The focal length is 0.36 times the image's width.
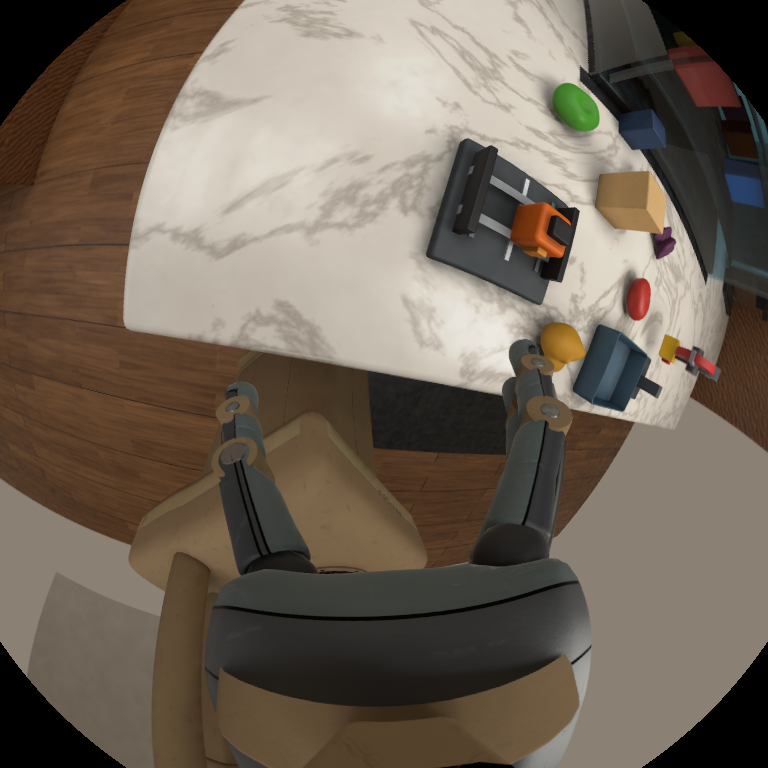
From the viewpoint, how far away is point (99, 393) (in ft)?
3.371

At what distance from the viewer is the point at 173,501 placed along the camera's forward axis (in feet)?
0.985

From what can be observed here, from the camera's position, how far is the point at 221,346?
1.161 meters

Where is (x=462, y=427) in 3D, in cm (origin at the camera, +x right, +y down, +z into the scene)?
(49.6, 27.5, 169.8)

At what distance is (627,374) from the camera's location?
453 mm

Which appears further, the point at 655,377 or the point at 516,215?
the point at 655,377

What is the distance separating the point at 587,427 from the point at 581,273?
8.394 ft

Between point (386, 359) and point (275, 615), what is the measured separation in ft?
1.012

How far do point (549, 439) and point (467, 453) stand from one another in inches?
74.38

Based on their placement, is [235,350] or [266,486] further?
[235,350]

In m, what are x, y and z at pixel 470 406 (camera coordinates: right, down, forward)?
(0.528, 0.137, 1.641)

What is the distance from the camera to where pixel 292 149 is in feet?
0.669

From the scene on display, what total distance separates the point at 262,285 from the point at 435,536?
2540 millimetres

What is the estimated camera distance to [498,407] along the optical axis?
1708 millimetres

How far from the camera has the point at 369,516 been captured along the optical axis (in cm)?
27.5

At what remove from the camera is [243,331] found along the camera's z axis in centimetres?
27.5

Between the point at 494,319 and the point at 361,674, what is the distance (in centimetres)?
37.5

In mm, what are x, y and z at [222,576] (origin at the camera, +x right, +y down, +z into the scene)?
(-206, 246, 254)

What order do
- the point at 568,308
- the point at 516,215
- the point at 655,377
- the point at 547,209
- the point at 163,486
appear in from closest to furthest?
the point at 547,209
the point at 516,215
the point at 568,308
the point at 655,377
the point at 163,486

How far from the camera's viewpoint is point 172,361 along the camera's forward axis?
43.87 inches

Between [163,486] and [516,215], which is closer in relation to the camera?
[516,215]

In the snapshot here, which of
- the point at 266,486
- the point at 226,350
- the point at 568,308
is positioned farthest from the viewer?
the point at 226,350

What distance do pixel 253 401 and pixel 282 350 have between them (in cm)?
20.2
